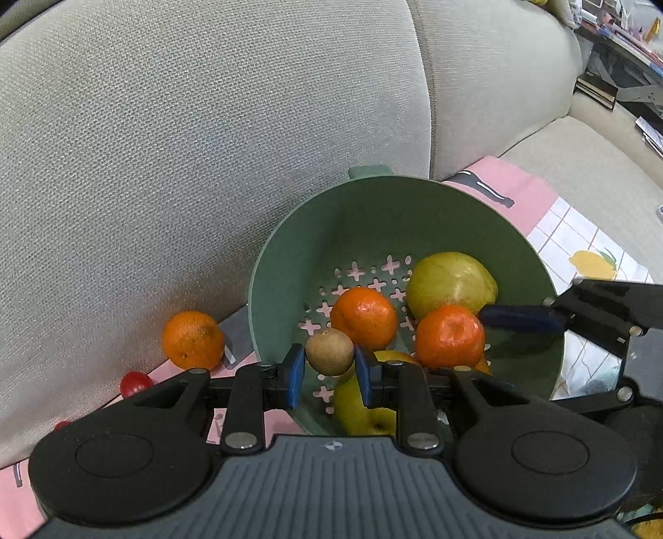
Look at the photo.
Let me check the distance from the spot at (435,439) to the spot at (360,282). Give it in inches. Format: JSON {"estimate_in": 7.2}
Is the spot at (523,166) further away from the camera than the spot at (478,405)? Format: JSON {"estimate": true}
Distance of the spot at (435,439) from the lens? Give it in inches. Format: JSON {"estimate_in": 2.4}
Which of the two, the spot at (360,282) or the spot at (264,280), is further from the camera? Format: JSON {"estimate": "spot at (360,282)"}
How far back from the lens is the spot at (179,289)? Give it in inches. Format: JSON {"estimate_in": 7.8}
